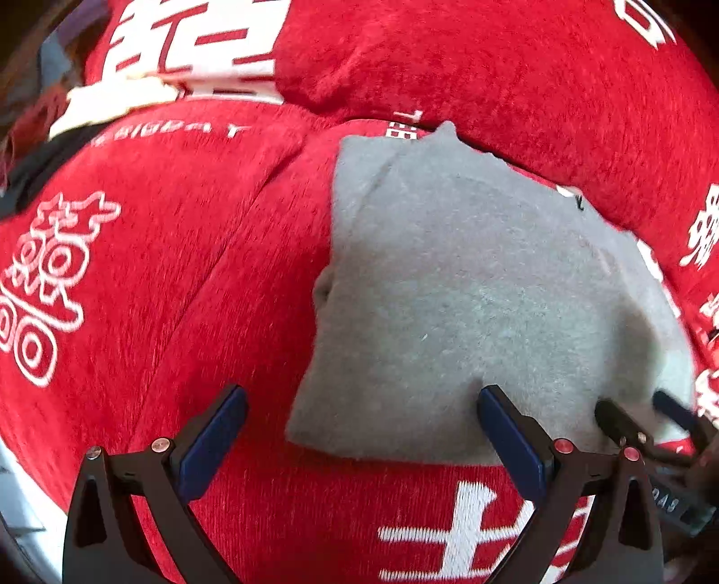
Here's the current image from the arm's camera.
What depth does the camera see pixel (546, 205) at?
Answer: 229 millimetres
Estimate depth: pixel (259, 188).
Answer: 207 millimetres
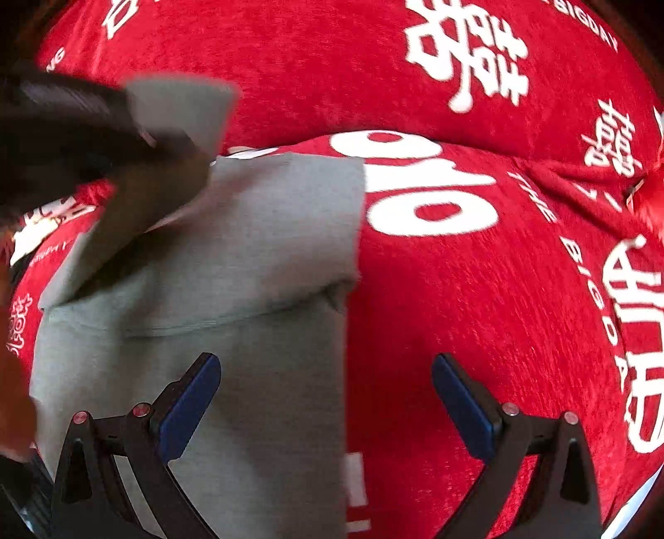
What depth does the camera see pixel (285, 371) at?
Answer: 128 millimetres
Estimate depth: pixel (143, 307).
Answer: 146 millimetres
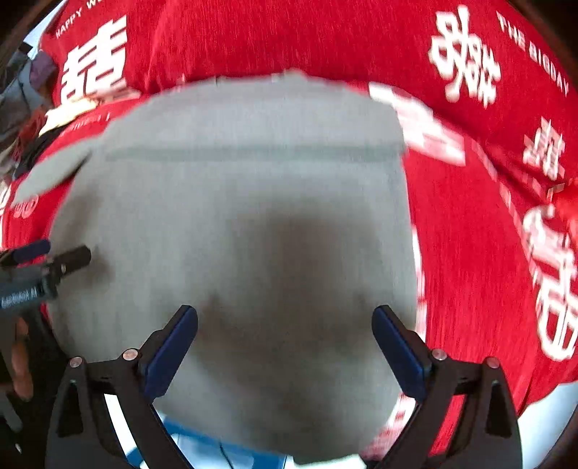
What depth does the camera see pixel (138, 316) at?
Answer: 139 millimetres
Estimate depth: pixel (193, 375).
Answer: 122 millimetres
